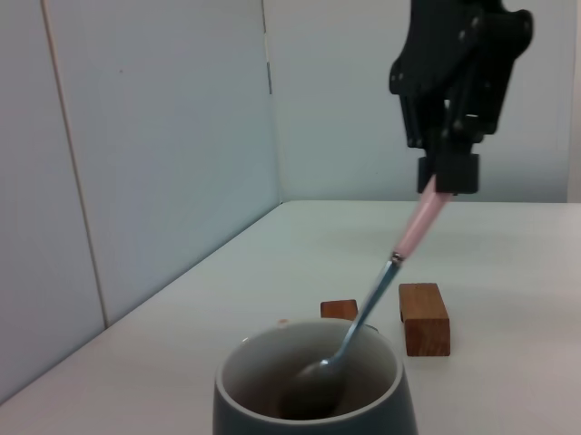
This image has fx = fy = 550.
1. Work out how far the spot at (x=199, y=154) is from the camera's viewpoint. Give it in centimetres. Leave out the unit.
61
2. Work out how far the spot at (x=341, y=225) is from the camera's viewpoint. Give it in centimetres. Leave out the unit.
69
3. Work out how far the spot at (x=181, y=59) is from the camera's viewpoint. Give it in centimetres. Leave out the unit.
57
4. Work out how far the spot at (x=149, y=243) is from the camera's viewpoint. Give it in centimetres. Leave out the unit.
53
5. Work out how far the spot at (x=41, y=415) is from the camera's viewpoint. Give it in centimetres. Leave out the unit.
37
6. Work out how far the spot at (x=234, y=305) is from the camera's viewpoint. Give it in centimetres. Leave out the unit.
50
